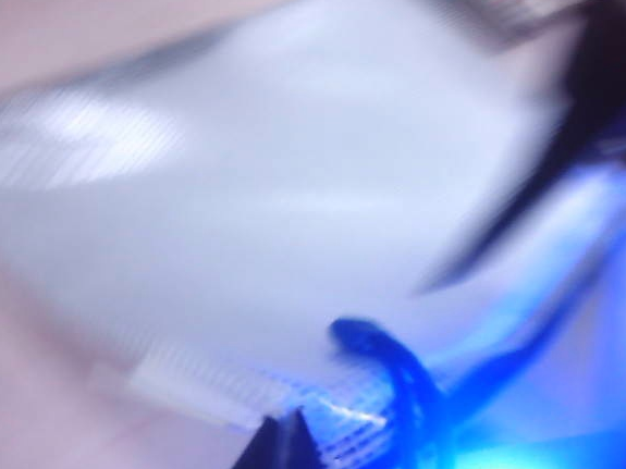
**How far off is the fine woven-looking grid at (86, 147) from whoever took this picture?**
8.9 inches

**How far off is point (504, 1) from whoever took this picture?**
13.9 inches

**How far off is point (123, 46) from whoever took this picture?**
9.8 inches

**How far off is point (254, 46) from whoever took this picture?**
10.8 inches

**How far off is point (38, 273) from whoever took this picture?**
7.9 inches

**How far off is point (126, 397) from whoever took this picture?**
7.6 inches

